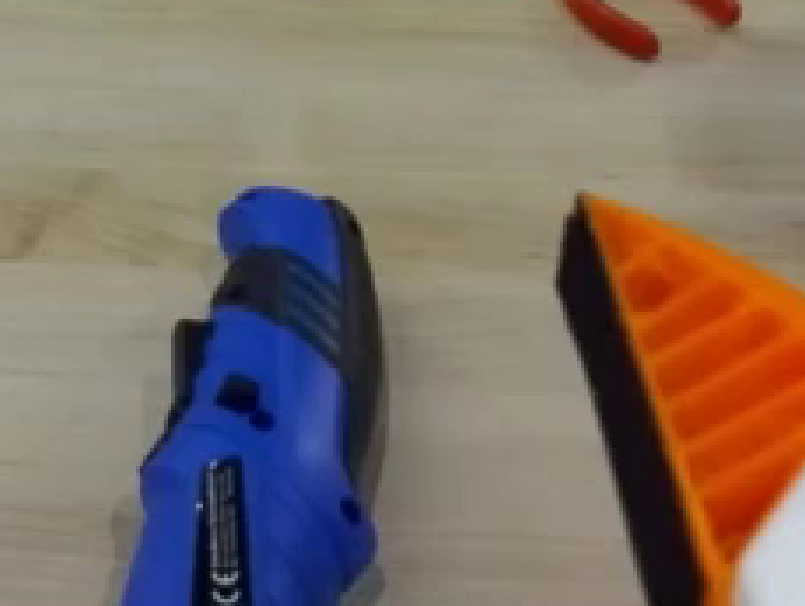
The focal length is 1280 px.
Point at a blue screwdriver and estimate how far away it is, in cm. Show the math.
Pixel: (260, 446)
Edges: (140, 467), (369, 501)
Apparent span = √((369 − 140)² + (501 − 467)²) = 232 px
Actual span ≈ 5.4 cm
Distance from the camera = focal length × actual span ÷ apparent span = 1280 × 5.4 ÷ 232 = 29.8 cm
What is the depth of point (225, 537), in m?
0.278
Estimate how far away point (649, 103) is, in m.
0.468
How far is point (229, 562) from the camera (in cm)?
27.3
